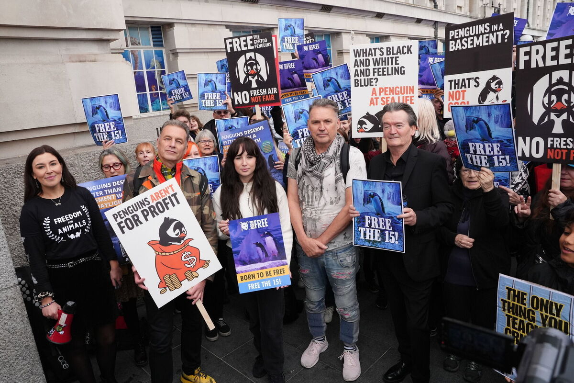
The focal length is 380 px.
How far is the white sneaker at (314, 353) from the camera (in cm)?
270.4
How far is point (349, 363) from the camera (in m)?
2.512
